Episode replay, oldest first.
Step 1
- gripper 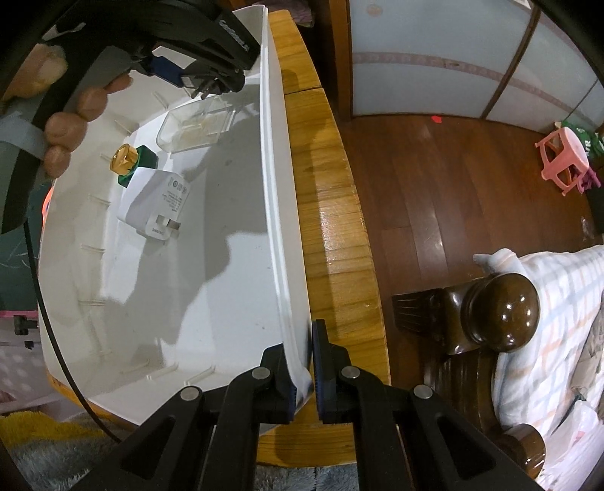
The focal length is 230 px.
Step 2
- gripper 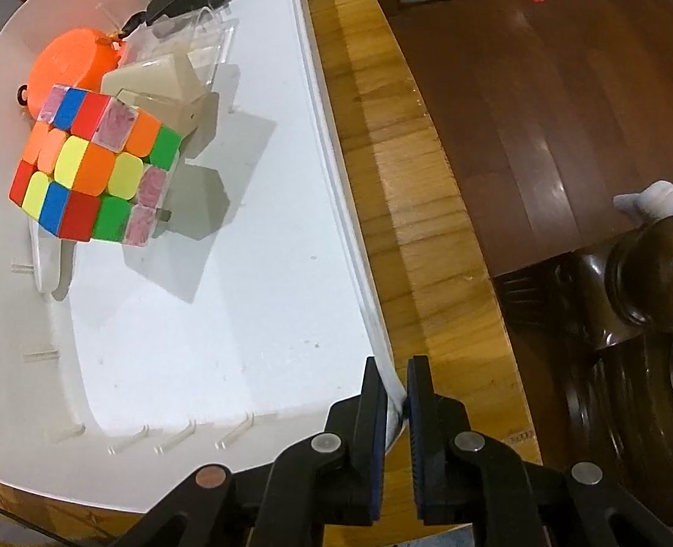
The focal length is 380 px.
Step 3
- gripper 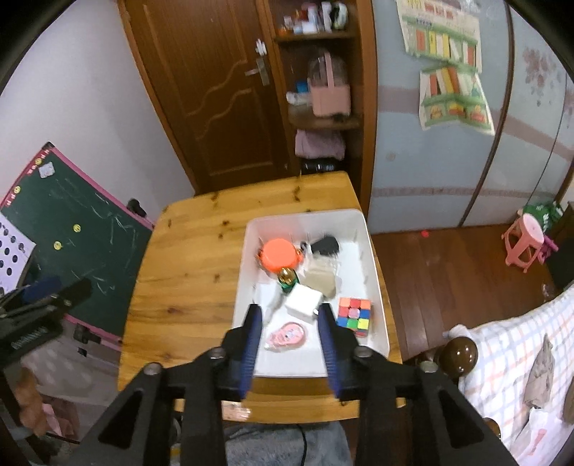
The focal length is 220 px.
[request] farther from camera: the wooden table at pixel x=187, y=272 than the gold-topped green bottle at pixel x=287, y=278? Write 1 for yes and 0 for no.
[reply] 1
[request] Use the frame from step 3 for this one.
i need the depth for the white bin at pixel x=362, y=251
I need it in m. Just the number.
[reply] 0.448
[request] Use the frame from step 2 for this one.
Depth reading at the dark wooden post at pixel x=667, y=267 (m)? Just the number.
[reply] 0.228
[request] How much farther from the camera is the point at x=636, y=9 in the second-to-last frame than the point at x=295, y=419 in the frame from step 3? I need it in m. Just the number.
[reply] 0.407
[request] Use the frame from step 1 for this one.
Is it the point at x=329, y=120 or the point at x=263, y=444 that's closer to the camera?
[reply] point at x=263, y=444
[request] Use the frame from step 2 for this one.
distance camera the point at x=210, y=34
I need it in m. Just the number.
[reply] 0.199
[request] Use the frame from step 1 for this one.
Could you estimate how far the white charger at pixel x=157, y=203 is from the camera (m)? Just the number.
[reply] 0.148
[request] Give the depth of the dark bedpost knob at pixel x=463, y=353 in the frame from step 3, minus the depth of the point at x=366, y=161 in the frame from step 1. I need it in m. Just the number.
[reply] -0.464
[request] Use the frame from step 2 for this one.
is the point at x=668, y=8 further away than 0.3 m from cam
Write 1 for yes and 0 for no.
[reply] 1
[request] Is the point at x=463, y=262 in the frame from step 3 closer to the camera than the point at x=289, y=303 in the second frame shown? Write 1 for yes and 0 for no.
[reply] 0
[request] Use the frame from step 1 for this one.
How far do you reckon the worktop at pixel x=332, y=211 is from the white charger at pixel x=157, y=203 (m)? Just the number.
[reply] 0.132
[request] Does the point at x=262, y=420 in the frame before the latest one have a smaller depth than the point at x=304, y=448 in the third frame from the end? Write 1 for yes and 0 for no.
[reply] 0
